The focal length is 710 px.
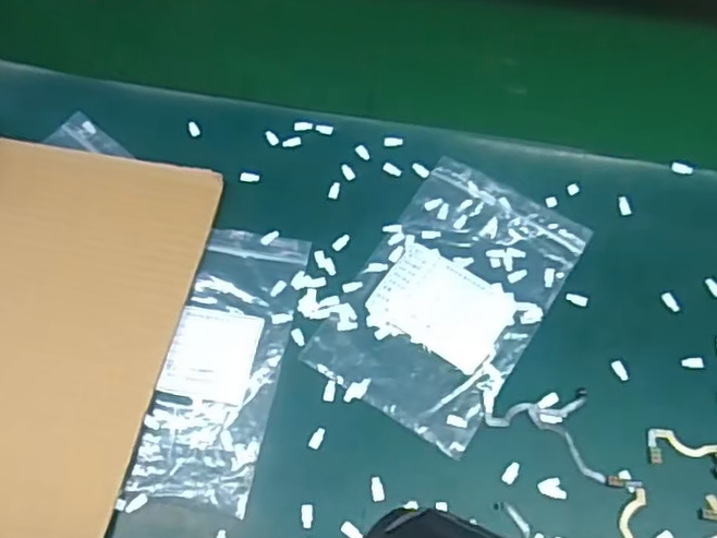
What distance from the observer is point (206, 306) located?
1.292 feet

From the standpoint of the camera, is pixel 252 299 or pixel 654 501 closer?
pixel 654 501

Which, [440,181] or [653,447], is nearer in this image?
[653,447]

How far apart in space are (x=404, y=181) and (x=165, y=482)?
21.6cm

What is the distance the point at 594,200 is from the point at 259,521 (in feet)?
0.849

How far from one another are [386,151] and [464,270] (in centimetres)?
9.2

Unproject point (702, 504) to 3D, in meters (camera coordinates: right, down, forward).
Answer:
(0.166, 0.114, 0.343)

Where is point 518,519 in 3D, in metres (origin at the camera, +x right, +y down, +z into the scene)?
(0.077, 0.122, 0.343)

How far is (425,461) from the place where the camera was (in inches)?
14.03

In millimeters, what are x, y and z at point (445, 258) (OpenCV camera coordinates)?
(50, -6, 405)

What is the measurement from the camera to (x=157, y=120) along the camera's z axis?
45.0cm

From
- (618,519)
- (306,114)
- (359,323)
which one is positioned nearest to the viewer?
(618,519)

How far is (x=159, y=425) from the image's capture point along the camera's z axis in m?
0.365

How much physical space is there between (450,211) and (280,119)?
0.123 m

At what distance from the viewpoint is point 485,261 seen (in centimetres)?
40.5

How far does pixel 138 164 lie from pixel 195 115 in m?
0.048

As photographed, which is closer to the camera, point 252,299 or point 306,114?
point 252,299

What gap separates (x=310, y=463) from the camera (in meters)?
0.356

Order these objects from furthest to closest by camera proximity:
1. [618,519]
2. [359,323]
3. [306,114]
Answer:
[306,114]
[359,323]
[618,519]

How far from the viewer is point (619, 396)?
1.208 feet

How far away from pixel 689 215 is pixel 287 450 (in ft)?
0.860

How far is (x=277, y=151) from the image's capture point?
441mm

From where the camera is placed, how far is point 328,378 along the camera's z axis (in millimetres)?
375
